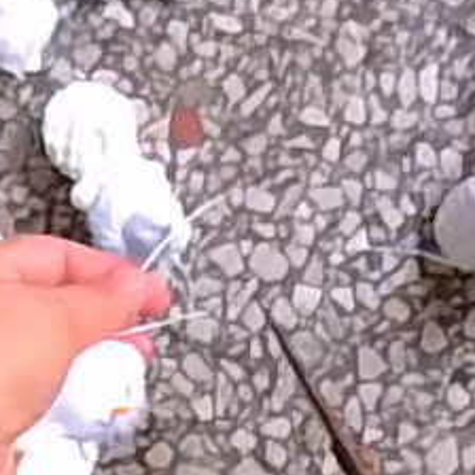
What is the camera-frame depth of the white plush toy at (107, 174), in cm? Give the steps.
Opposite edges: (68, 83), (161, 266)
Actual size across the view ≈ 9.4 cm
Size in the image = sqrt((161 - 68)^2 + (266 - 83)^2) = 205 px
Focal length ≈ 1190 px
Distance from the camera = focal length * actual size / size in the image = 1190 * 9.4 / 205 = 54.6 cm
